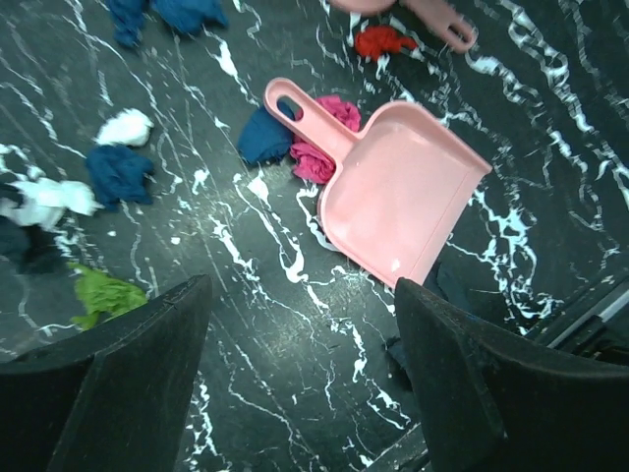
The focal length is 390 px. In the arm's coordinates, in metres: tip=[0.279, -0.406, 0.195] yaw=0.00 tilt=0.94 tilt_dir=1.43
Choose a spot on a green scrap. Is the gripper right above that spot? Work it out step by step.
Green scrap: at (103, 294)
Going straight down, the gripper lands at: (264, 271)
Offset right in the picture ≈ -0.124 m
Offset up in the picture ≈ -0.018 m
Picture right, in the arm's axes = (cos(yaw), sin(yaw)) = (cos(0.00), sin(0.00)) = (1.000, 0.000)
Picture up, in the arm's axes = (-sin(yaw), cos(yaw)) = (0.000, 1.000)
Move = offset right · picture right + offset up · picture up = -0.124 · (1.000, 0.000) + (-0.018) · (0.000, 1.000) = (-0.124, -0.018) m
Goal = tip + move = (0.279, -0.406) + (-0.124, -0.018) = (0.155, -0.424) m
Length of the move = √((-0.124)² + (-0.018)²) = 0.125 m
Lined up (within 0.02 m)? 0.125 ≥ 0.02, so no
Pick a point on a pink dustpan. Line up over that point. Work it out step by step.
Pink dustpan: at (396, 196)
Going straight down, the gripper lands at: (264, 271)
Offset right in the picture ≈ 0.116 m
Offset up in the picture ≈ 0.066 m
Picture right, in the arm's axes = (cos(yaw), sin(yaw)) = (cos(0.00), sin(0.00)) = (1.000, 0.000)
Picture up, in the arm's axes = (-sin(yaw), cos(yaw)) = (0.000, 1.000)
Move = offset right · picture right + offset up · picture up = 0.116 · (1.000, 0.000) + 0.066 · (0.000, 1.000) = (0.116, 0.066) m
Goal = tip + move = (0.279, -0.406) + (0.116, 0.066) = (0.395, -0.340) m
Length of the move = √(0.116² + 0.066²) = 0.133 m
Already lined up (within 0.02 m)? 0.133 ≥ 0.02, so no
